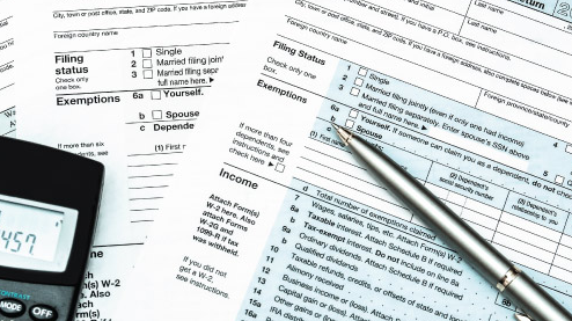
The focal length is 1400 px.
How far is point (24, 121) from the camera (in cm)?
52.8
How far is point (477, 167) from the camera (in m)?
0.522
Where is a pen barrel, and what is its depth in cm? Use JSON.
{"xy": [432, 212], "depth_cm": 51.3}
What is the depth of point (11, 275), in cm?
50.2
